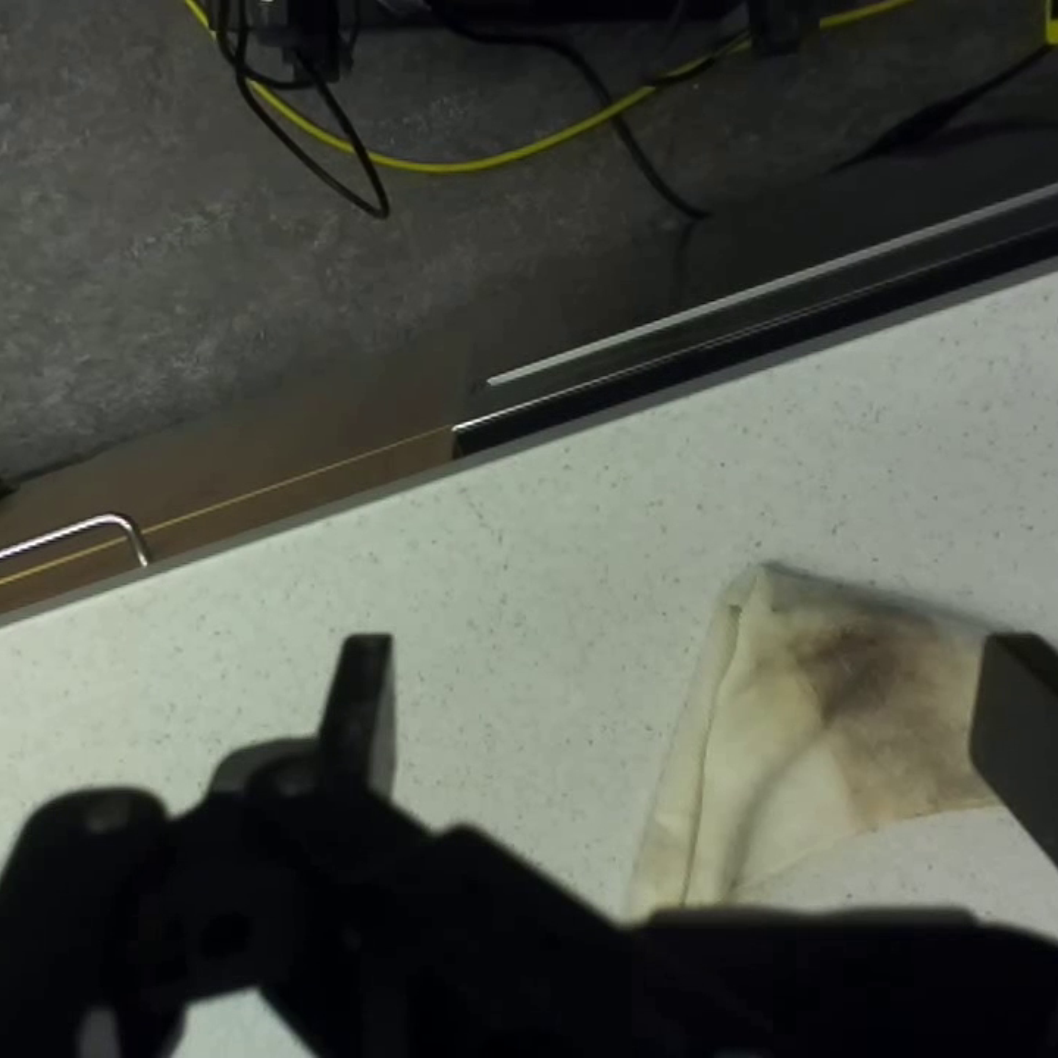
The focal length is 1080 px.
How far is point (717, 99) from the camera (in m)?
1.260
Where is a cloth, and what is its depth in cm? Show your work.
Pixel: (823, 725)
Edges: (675, 732), (950, 809)
Apparent size = √((950 − 675)² + (809 − 732)²) = 286 px
Actual size ≈ 11.9 cm
Depth = focal length × actual size ÷ apparent size = 1080 × 11.9 ÷ 286 = 44.9 cm
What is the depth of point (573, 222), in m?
1.322
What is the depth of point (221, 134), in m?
1.299
